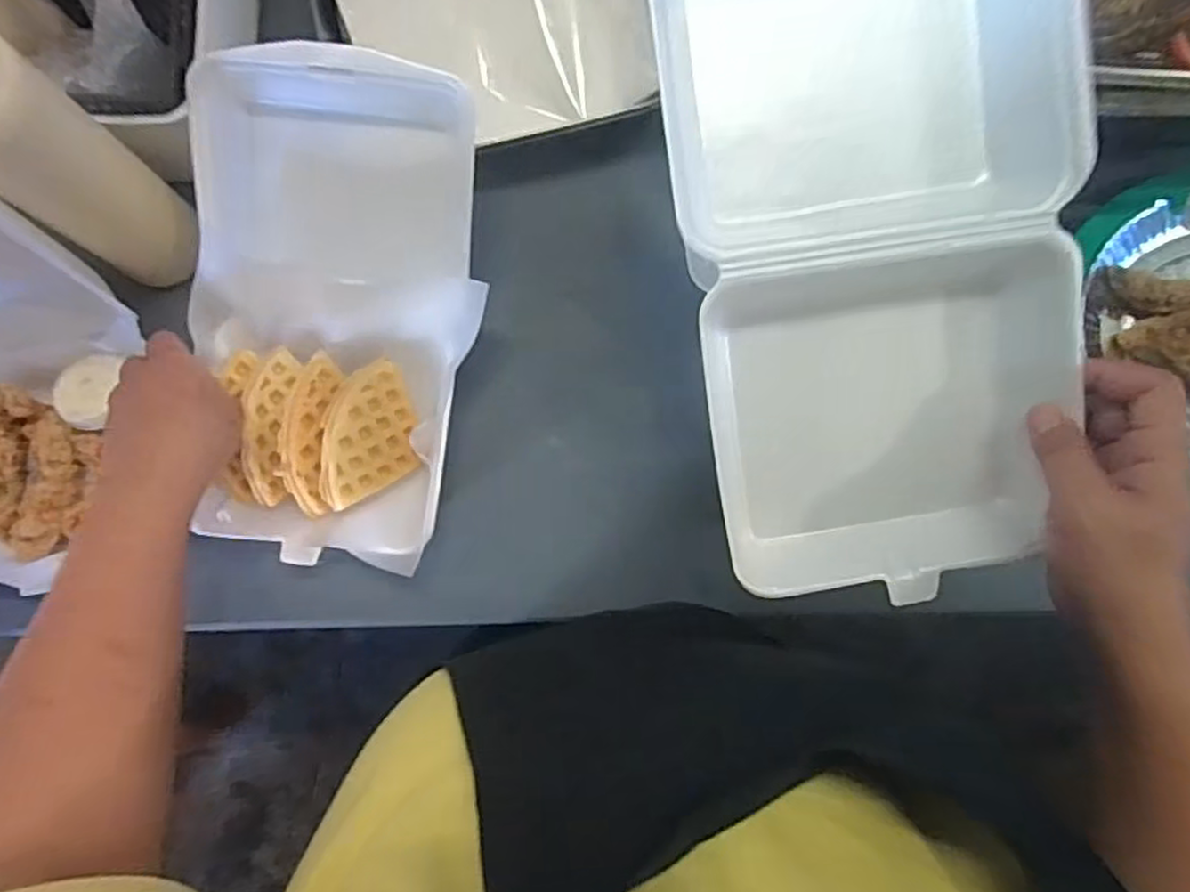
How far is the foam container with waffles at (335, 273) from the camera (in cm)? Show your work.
Endpoints: (308, 40), (308, 566)
Physical span ≈ 36.5 cm
Span in pixels = 566 - 40 = 526 px
Focal length ≈ 710 px
Depth = focal length · physical span / span in pixels = 710 · 36.5 / 526 = 49.3 cm
